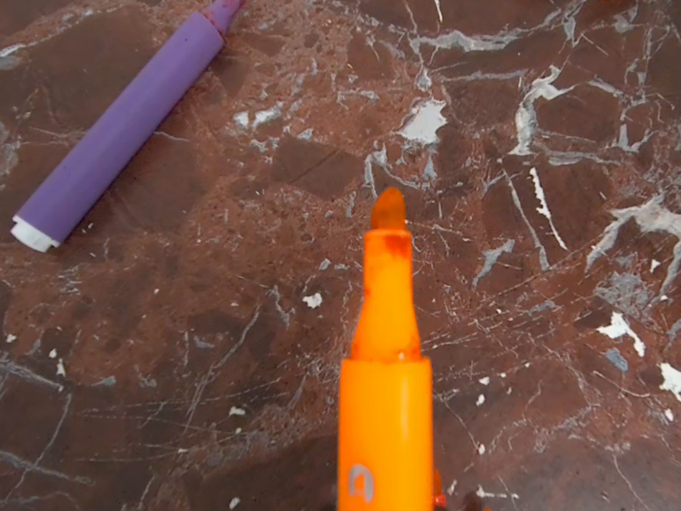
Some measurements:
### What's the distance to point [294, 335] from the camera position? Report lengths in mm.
167 mm

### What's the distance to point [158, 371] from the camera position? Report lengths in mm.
167 mm

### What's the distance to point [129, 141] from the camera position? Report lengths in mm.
181 mm

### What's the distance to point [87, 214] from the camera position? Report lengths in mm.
184 mm

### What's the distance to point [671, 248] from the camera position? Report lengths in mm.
166 mm

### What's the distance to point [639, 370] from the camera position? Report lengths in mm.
156 mm

